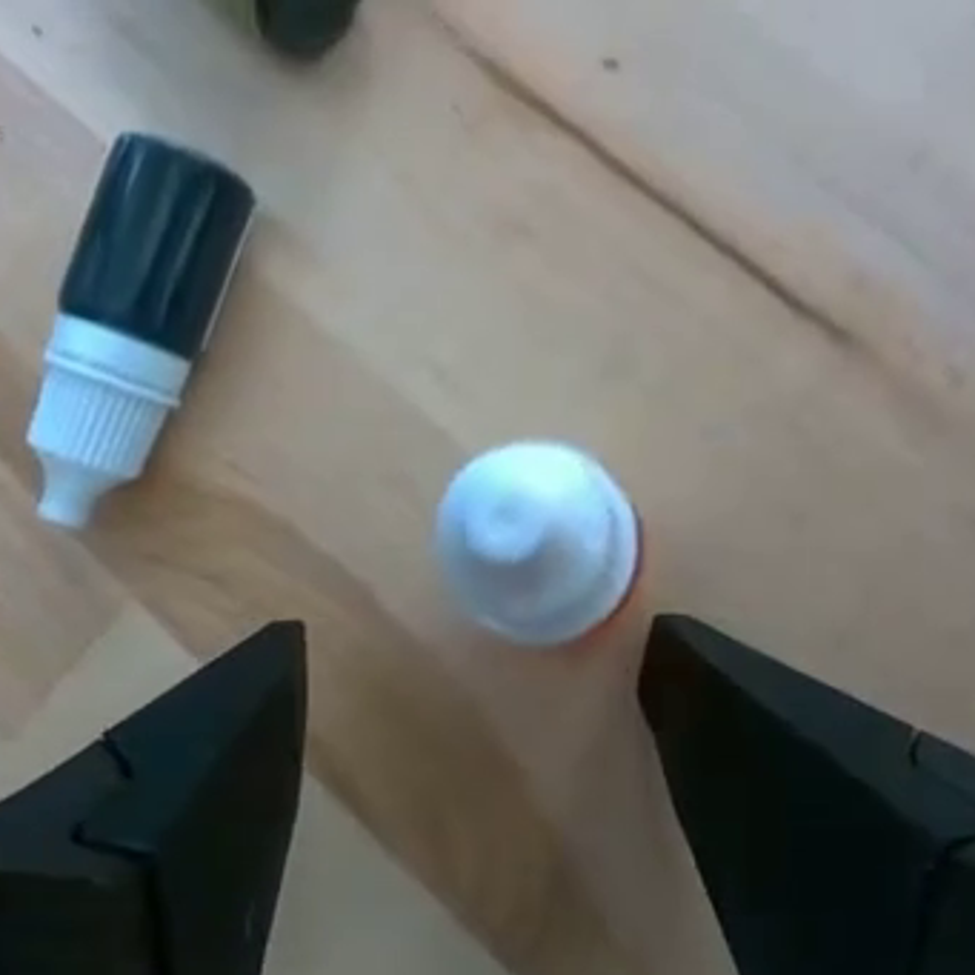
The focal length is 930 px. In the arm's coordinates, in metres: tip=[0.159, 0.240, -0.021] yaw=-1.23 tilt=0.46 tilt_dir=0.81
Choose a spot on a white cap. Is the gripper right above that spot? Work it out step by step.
White cap: pixel (538, 516)
Spot straight below the gripper: (504, 671)
Error right in the picture ≈ 0.006 m
Error up in the picture ≈ 0.017 m
Picture right, in the arm's axes = (cos(yaw), sin(yaw)) = (cos(-1.23), sin(-1.23)) = (0.334, -0.942)
Picture up, in the arm's axes = (-sin(yaw), cos(yaw)) = (0.942, 0.334)
Move = error right × picture right + error up × picture up = 0.006 × (0.334, -0.942) + 0.017 × (0.942, 0.334) = (0.018, 0.000) m
Target = tip + move = (0.159, 0.240) + (0.018, 0.000) = (0.177, 0.240) m
Length of the move = √(0.018² + 0.000²) = 0.018 m
Lined up (within 0.02 m)? 0.018 < 0.02, so yes
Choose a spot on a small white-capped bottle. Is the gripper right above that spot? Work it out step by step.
Small white-capped bottle: pixel (170, 215)
Spot straight below the gripper: (504, 671)
Error right in the picture ≈ -0.034 m
Error up in the picture ≈ 0.050 m
Picture right, in the arm's axes = (cos(yaw), sin(yaw)) = (cos(-1.23), sin(-1.23)) = (0.334, -0.942)
Picture up, in the arm's axes = (-sin(yaw), cos(yaw)) = (0.942, 0.334)
Move = error right × picture right + error up × picture up = -0.034 × (0.334, -0.942) + 0.050 × (0.942, 0.334) = (0.036, 0.049) m
Target = tip + move = (0.159, 0.240) + (0.036, 0.049) = (0.195, 0.289) m
Length of the move = √(0.036² + 0.049²) = 0.061 m
Lined up (within 0.02 m)? 0.061 ≥ 0.02, so no
